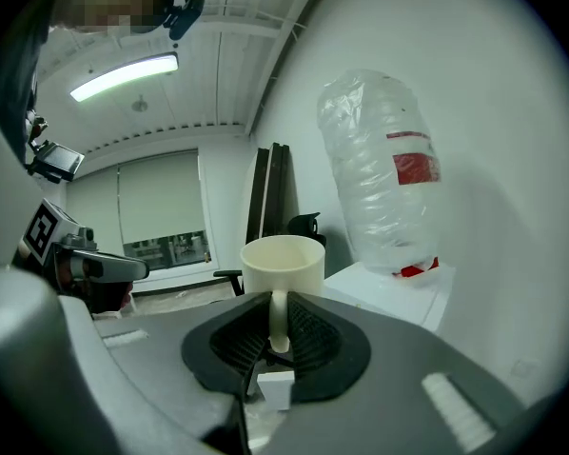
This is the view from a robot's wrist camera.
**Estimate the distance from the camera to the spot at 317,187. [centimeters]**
about 105 cm

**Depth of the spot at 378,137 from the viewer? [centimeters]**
about 21 cm

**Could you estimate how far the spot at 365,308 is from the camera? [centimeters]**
about 24 cm

